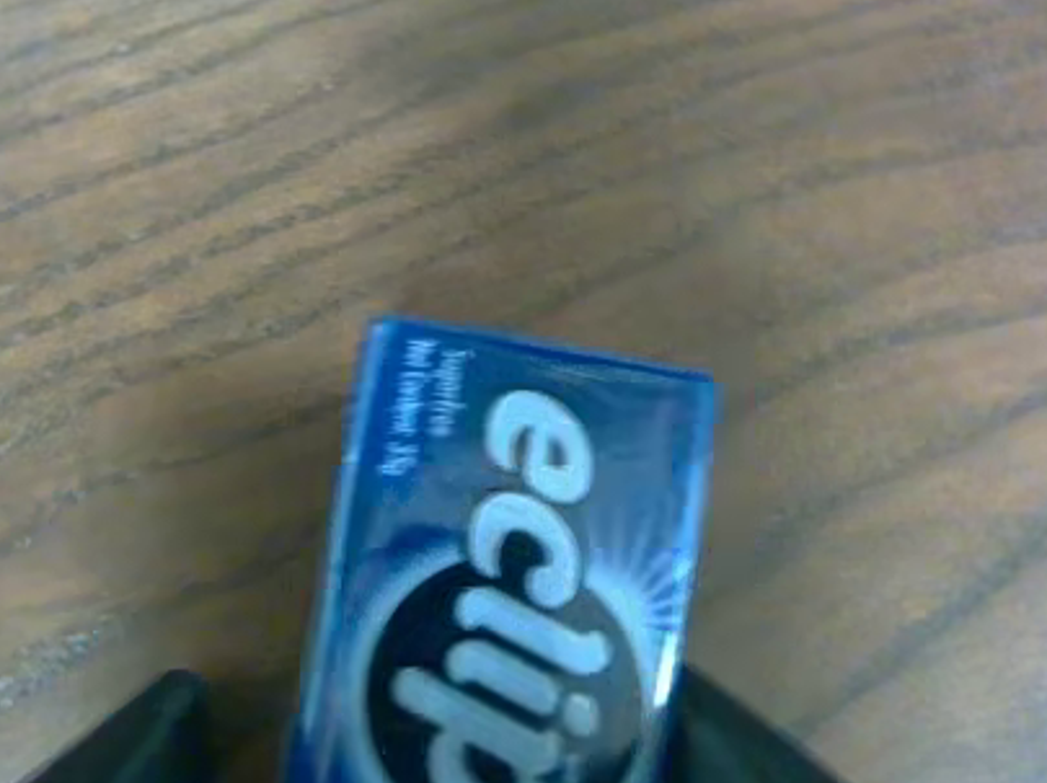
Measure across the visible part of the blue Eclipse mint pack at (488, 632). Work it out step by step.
Real size ≈ 3.4 cm
Edges: (319, 606), (682, 663)
Apparent size = sqrt((682 - 319)^2 + (663 - 606)^2) = 367 px
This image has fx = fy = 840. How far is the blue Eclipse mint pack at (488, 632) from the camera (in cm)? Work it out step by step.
Distance from the camera = focal length * real size / apparent size = 840 * 3.4 / 367 = 7.8 cm
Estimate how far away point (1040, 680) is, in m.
0.100
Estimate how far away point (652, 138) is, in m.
0.115
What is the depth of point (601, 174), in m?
0.113
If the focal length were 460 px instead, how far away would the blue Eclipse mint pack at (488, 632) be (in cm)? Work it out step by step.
Distance from the camera = focal length * real size / apparent size = 460 * 3.4 / 367 = 4.3 cm
